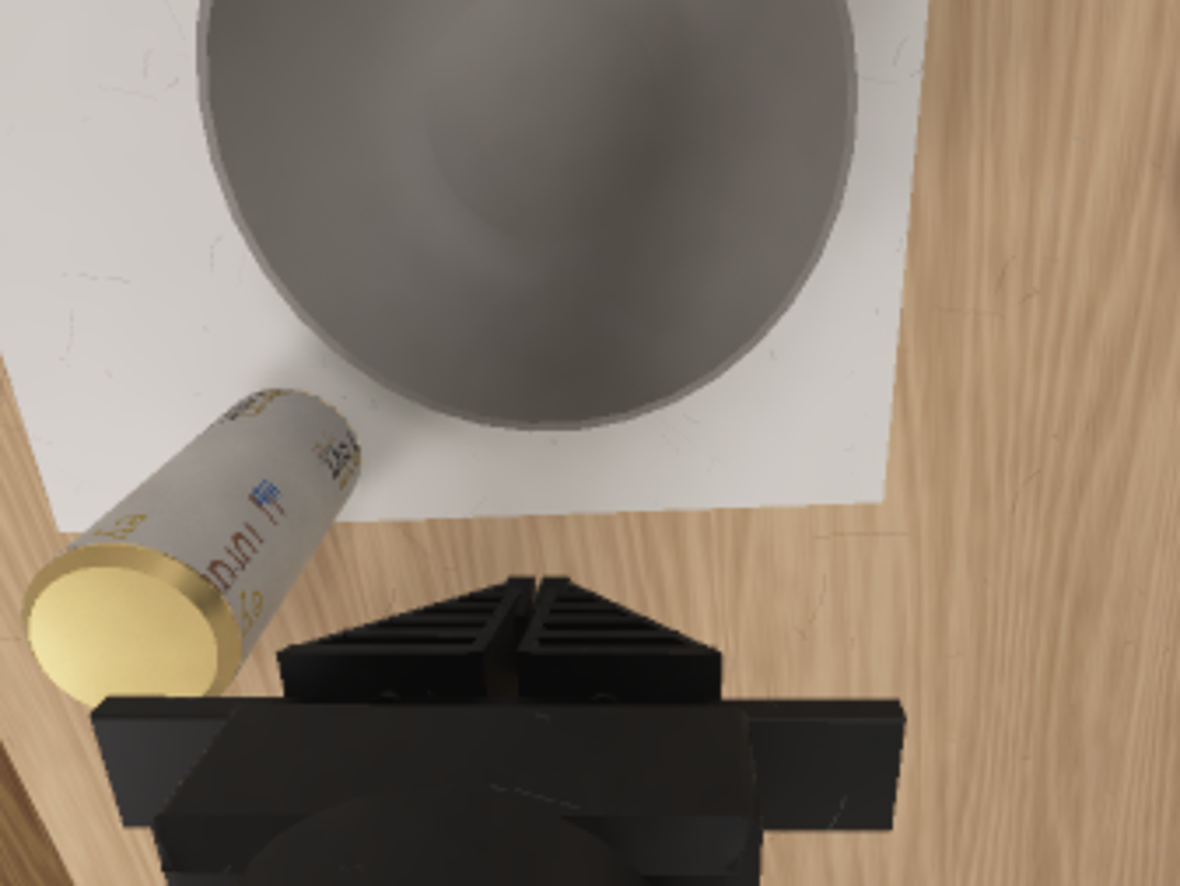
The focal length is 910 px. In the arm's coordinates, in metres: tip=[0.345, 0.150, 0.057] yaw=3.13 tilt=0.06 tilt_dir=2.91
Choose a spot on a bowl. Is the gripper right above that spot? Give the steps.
Bowl: at (530, 120)
Spot straight below the gripper: (566, 430)
Offset right in the image ≈ -0.010 m
Offset up in the image ≈ 0.093 m
Image right, in the arm's axes = (cos(yaw), sin(yaw)) = (cos(3.13), sin(3.13)) = (-1.000, 0.012)
Image up, in the arm's axes = (-sin(yaw), cos(yaw)) = (-0.012, -1.000)
Move = offset right * image right + offset up * image up = -0.010 * (-1.000, 0.012) + 0.093 * (-0.012, -1.000) = (0.009, -0.093) m
Target = tip + move = (0.345, 0.150) + (0.009, -0.093) = (0.354, 0.057) m
Length of the move = sqrt(0.009^2 + (-0.093)^2) = 0.093 m
Lined up (within 0.02 m)? 0.093 >= 0.02, so no
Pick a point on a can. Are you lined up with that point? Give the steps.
Can: at (194, 555)
Spot straight below the gripper: (566, 430)
Offset right in the image ≈ -0.091 m
Offset up in the image ≈ -0.005 m
Image right, in the arm's axes = (cos(yaw), sin(yaw)) = (cos(3.13), sin(3.13)) = (-1.000, 0.012)
Image up, in the arm's axes = (-sin(yaw), cos(yaw)) = (-0.012, -1.000)
Move = offset right * image right + offset up * image up = -0.091 * (-1.000, 0.012) + (-0.005) * (-0.012, -1.000) = (0.091, 0.004) m
Target = tip + move = (0.345, 0.150) + (0.091, 0.004) = (0.436, 0.154) m
Length of the move = sqrt(0.091^2 + 0.004^2) = 0.091 m
Lined up (within 0.02 m)? 0.091 >= 0.02, so no
